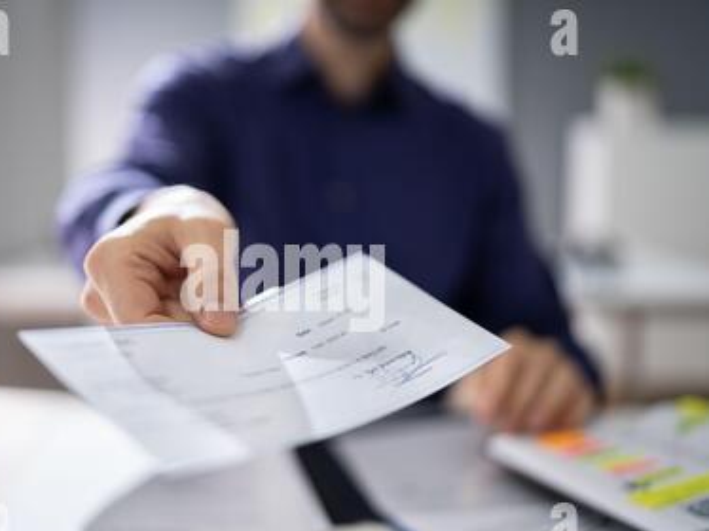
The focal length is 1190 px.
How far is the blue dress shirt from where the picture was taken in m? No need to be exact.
1.2
